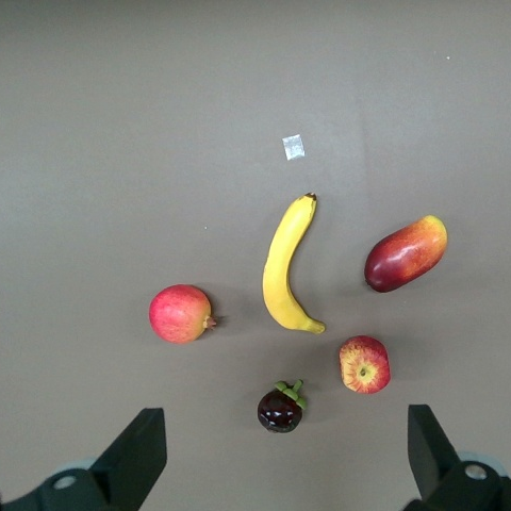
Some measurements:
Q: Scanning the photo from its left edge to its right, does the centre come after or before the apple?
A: before
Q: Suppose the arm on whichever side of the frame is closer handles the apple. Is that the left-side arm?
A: no
